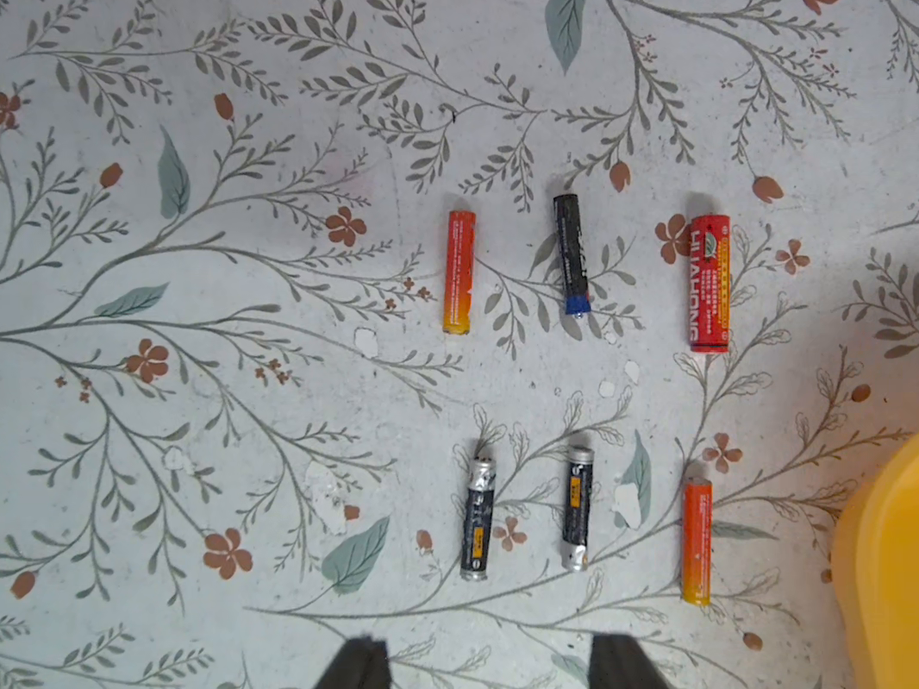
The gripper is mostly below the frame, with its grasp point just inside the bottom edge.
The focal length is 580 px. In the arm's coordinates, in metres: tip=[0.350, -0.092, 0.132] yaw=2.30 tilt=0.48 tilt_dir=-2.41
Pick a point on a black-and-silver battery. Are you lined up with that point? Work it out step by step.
Black-and-silver battery: at (484, 471)
Where the gripper would land: (506, 481)
Error right in the image ~ -0.009 m
Error up in the image ~ 0.005 m
Image right, in the arm's axes = (cos(yaw), sin(yaw)) = (cos(2.30), sin(2.30)) = (-0.666, 0.746)
Image up, in the arm's axes = (-sin(yaw), cos(yaw)) = (-0.746, -0.666)
Move = error right * image right + error up * image up = -0.009 * (-0.666, 0.746) + 0.005 * (-0.746, -0.666) = (0.002, -0.010) m
New position = tip + move = (0.350, -0.092) + (0.002, -0.010) = (0.352, -0.102) m
Length of the move = sqrt(0.002**2 + (-0.010)**2) = 0.010 m
Lined up (within 0.02 m)? 0.010 < 0.02, so yes
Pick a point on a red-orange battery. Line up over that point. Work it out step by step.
Red-orange battery: at (696, 492)
Where the gripper would land: (506, 481)
Error right in the image ~ 0.071 m
Error up in the image ~ -0.003 m
Image right, in the arm's axes = (cos(yaw), sin(yaw)) = (cos(2.30), sin(2.30)) = (-0.666, 0.746)
Image up, in the arm's axes = (-sin(yaw), cos(yaw)) = (-0.746, -0.666)
Move = error right * image right + error up * image up = 0.071 * (-0.666, 0.746) + (-0.003) * (-0.746, -0.666) = (-0.045, 0.055) m
New position = tip + move = (0.350, -0.092) + (-0.045, 0.055) = (0.305, -0.037) m
Length of the move = sqrt((-0.045)**2 + 0.055**2) = 0.071 m
Lined up to begin with (within 0.02 m)? 0.071 >= 0.02, so no
